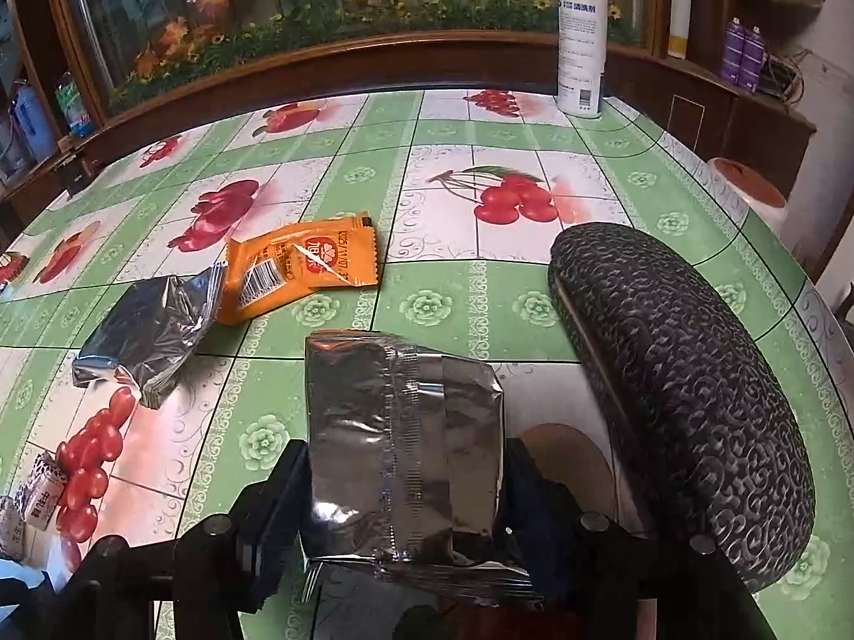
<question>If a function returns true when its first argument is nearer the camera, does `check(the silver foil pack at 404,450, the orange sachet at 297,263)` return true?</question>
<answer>yes</answer>
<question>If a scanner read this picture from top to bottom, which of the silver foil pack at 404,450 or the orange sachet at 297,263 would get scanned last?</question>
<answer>the silver foil pack</answer>
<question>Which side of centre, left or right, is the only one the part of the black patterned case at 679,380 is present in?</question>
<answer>right</answer>
